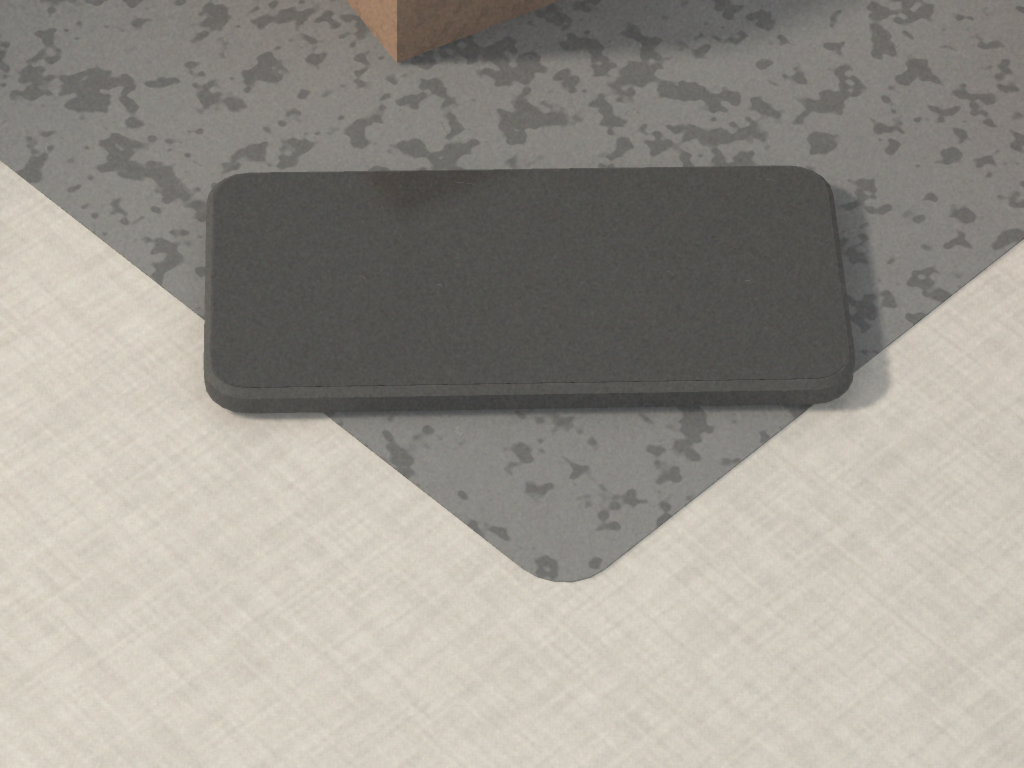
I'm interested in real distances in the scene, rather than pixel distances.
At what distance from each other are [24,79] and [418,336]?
13.4 cm

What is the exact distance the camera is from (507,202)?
2.953 ft

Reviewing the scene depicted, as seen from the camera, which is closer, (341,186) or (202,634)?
(202,634)

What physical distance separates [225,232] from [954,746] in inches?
8.41

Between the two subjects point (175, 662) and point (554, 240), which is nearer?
point (175, 662)

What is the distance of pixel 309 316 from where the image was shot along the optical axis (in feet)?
2.868

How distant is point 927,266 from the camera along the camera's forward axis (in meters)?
0.901

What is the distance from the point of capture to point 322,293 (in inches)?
34.61

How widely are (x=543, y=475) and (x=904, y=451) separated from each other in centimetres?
8.2

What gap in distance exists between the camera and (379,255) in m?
0.888

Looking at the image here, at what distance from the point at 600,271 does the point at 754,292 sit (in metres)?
0.036

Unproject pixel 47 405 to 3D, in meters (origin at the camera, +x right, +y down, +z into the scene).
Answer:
(-0.106, 0.005, 0.866)

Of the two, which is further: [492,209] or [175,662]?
[492,209]

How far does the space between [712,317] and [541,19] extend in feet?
0.379

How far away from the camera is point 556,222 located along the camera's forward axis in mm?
896

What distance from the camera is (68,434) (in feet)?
2.823

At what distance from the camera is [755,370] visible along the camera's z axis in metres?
0.866

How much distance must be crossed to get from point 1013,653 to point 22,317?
0.793ft

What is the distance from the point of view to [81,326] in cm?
88.2

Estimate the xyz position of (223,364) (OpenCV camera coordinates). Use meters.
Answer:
(-0.066, -0.004, 0.864)

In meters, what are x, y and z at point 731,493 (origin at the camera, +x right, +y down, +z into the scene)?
(0.049, 0.025, 0.853)
